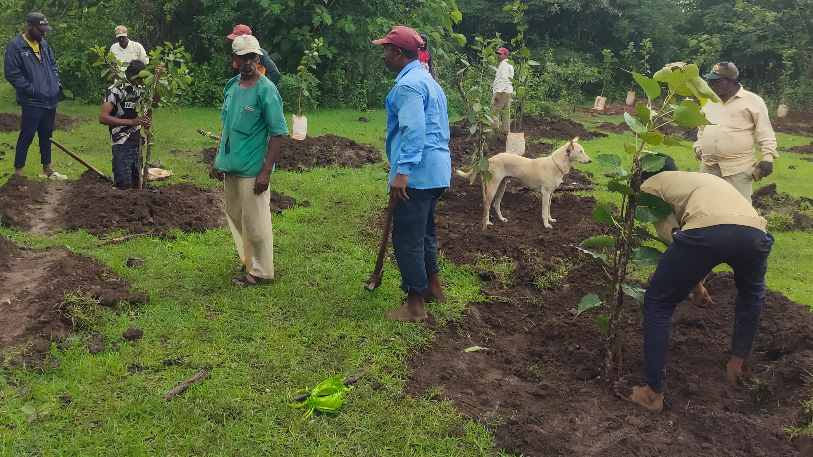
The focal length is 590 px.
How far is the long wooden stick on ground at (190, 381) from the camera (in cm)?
377.1
